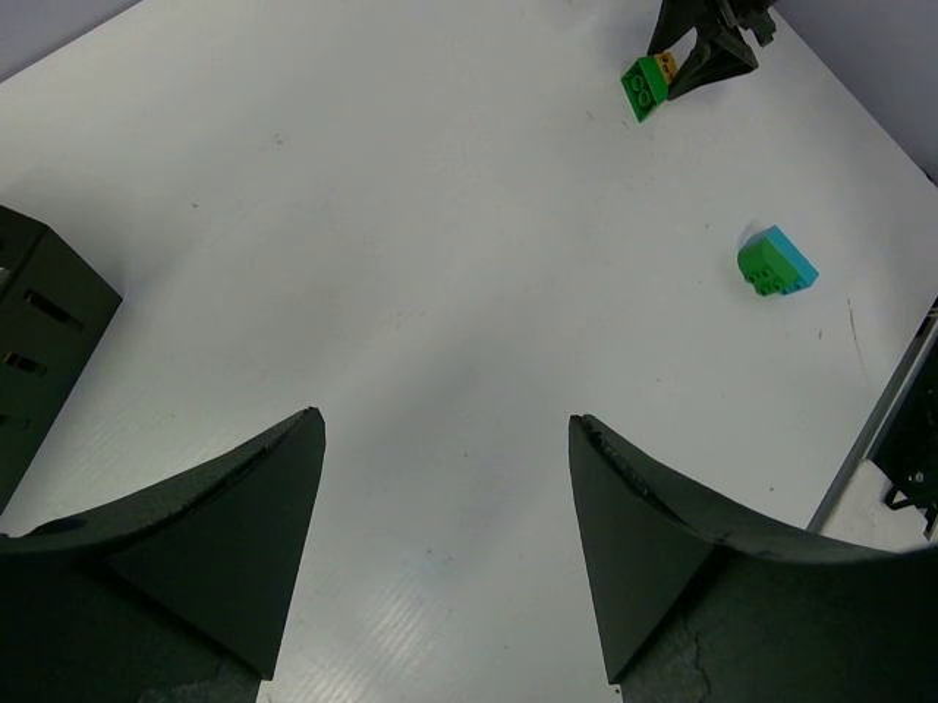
**Question:** Is the black container or the green-and-teal lego the nearer one?
(A) the green-and-teal lego
(B) the black container
**Answer:** (B) the black container

**Question:** narrower than 9.2 cm, the green-and-teal lego?
(A) No
(B) Yes
**Answer:** (B) Yes

**Question:** I want to know how far the green-and-teal lego seen at (774, 264) is from the black container seen at (37, 337).
(A) 186 cm
(B) 56 cm
(C) 102 cm
(D) 30 cm
**Answer:** (B) 56 cm

